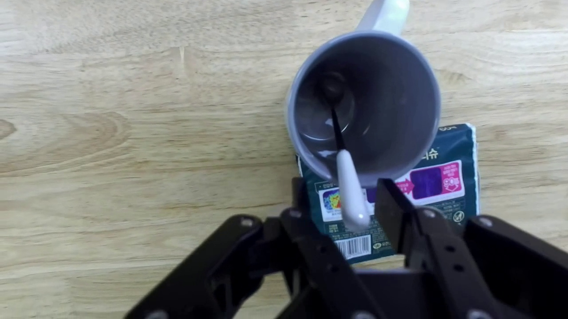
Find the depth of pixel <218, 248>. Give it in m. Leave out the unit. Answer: 0.104
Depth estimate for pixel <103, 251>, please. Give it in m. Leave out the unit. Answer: 0.307
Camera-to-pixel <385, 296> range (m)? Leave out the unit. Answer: 0.087
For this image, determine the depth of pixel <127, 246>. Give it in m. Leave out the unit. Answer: 0.308
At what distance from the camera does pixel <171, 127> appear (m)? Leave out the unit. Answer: 0.292
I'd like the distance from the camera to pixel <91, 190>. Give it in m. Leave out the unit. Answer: 0.296
